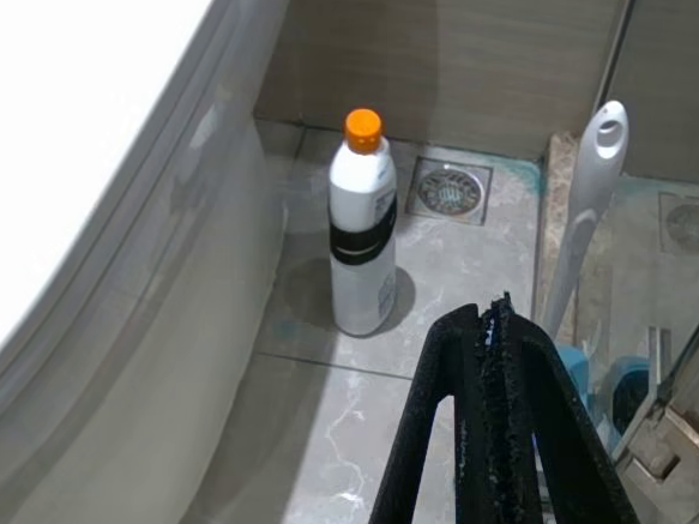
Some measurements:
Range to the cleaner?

0.703 meters.

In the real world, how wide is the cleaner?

0.062 meters.

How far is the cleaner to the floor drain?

0.292 meters.

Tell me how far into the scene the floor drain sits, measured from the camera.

0.962 meters.

